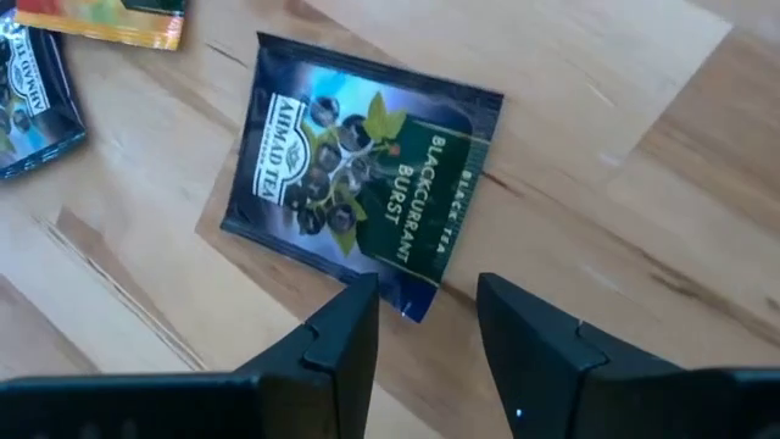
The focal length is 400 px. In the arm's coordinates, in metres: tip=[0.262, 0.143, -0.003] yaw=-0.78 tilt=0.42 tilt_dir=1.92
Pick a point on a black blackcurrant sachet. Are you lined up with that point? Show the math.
Black blackcurrant sachet: at (361, 185)
Going straight down, the gripper lands at: (440, 282)
Offset right in the image ≈ -0.025 m
Offset up in the image ≈ 0.026 m
Image right, in the arm's axes = (cos(yaw), sin(yaw)) = (cos(-0.78), sin(-0.78)) = (0.711, -0.703)
Image up, in the arm's axes = (-sin(yaw), cos(yaw)) = (0.703, 0.711)
Move = offset right × image right + offset up × image up = -0.025 × (0.711, -0.703) + 0.026 × (0.703, 0.711) = (0.001, 0.036) m
New position = tip + move = (0.262, 0.143) + (0.001, 0.036) = (0.263, 0.179) m
Length of the move = √(0.001² + 0.036²) = 0.036 m
Lined up (within 0.02 m)? 0.036 ≥ 0.02, so no
